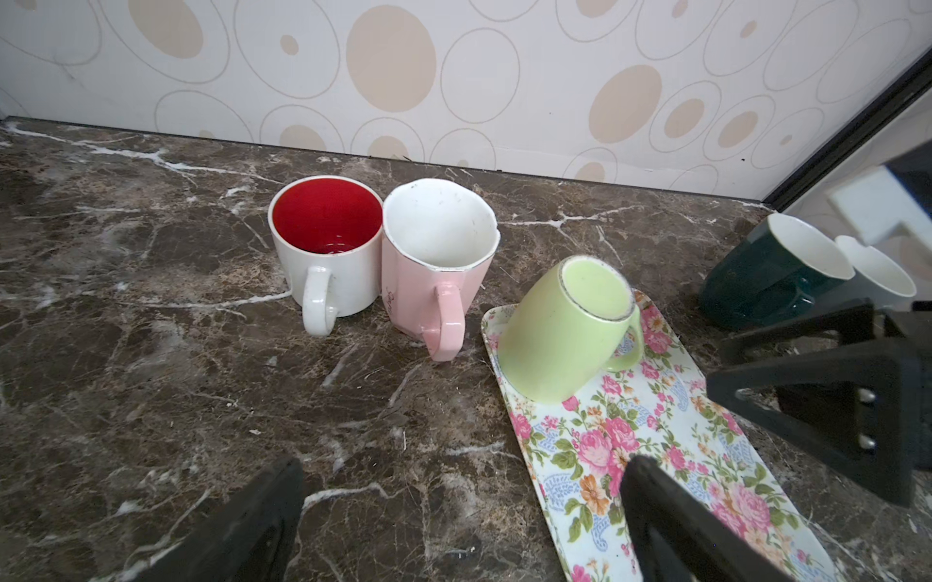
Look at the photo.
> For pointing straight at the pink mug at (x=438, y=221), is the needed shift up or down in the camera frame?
up
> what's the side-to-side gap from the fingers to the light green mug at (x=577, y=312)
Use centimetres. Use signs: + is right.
7.6
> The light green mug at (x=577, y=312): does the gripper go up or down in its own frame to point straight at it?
down
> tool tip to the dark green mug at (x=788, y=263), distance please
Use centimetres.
38.4
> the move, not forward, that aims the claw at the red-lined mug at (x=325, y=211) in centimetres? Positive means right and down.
[-12.0, -1.6]
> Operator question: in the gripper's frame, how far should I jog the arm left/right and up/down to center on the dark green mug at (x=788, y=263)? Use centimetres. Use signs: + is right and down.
[31.0, 3.1]
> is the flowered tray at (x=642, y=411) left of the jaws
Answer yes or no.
No.
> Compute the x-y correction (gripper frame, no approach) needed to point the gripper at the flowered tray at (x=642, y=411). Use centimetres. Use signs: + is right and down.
[16.6, 14.1]
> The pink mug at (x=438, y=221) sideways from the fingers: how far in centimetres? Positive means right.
-1.9
